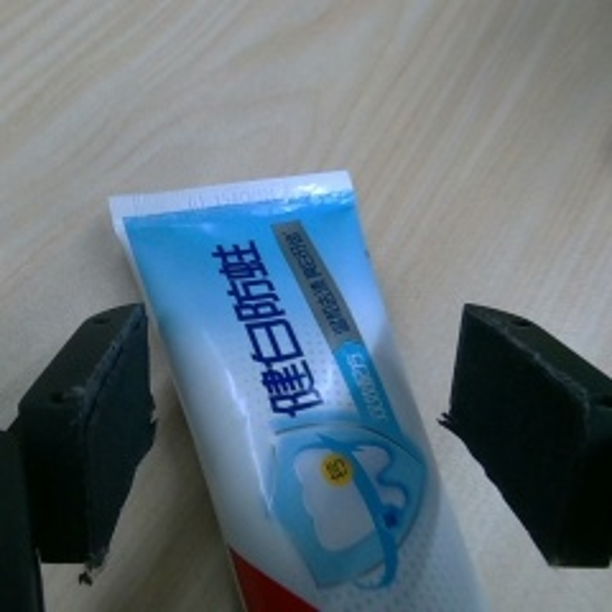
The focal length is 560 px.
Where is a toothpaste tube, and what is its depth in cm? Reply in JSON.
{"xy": [246, 248], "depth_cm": 11.9}
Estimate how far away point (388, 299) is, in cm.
13.7
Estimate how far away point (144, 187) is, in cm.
13.8
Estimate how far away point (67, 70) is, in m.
0.15
